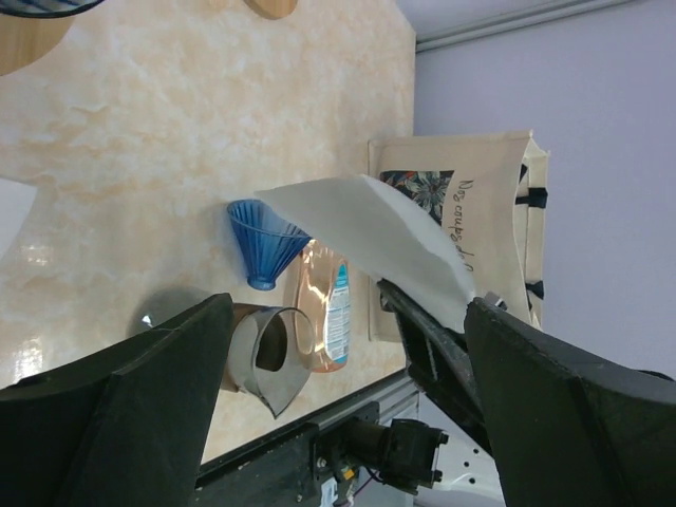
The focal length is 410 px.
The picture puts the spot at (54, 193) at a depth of 0.285m.
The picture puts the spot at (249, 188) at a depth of 0.452m.
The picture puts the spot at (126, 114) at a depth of 0.329m.
